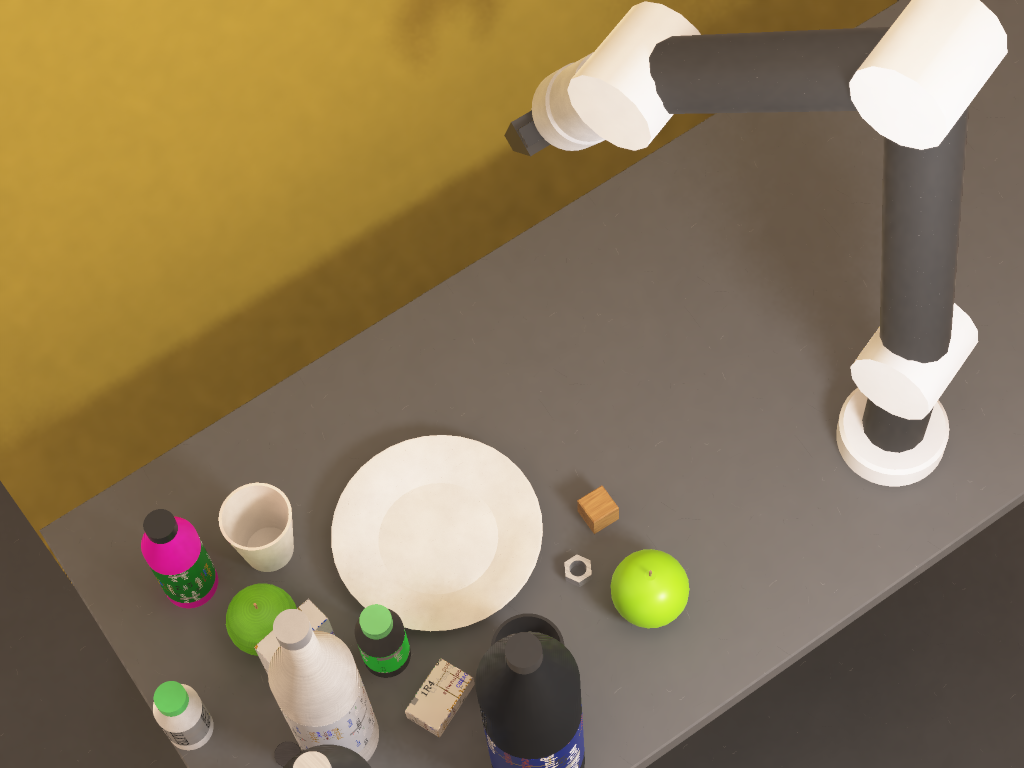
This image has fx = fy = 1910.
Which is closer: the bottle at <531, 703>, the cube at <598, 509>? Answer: bottle
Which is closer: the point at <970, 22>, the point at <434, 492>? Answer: point at <970, 22>
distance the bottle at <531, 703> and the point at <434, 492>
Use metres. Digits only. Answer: 0.4
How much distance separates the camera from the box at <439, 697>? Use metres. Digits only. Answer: 1.8
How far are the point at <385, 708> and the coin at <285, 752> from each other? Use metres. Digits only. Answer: 0.1
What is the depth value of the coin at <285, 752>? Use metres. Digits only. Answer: 1.8
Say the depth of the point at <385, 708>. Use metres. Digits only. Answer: 1.8
